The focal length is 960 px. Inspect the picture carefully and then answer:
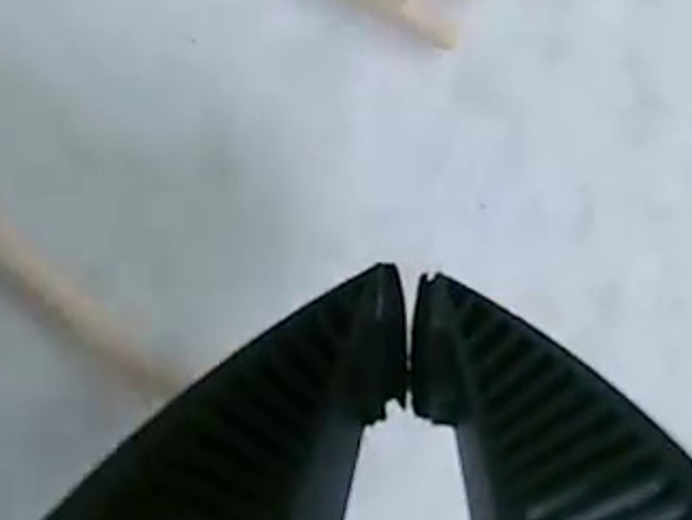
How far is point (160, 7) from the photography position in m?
0.184

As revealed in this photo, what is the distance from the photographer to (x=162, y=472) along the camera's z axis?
0.342 ft

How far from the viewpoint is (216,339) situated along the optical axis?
17.9 cm

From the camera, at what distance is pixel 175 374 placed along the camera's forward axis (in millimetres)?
177

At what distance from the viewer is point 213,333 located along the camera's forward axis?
7.06 inches

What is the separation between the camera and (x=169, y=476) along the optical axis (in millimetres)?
104

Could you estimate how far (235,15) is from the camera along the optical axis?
18.6cm

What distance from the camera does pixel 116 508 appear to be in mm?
99

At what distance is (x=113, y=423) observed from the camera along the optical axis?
0.175 meters
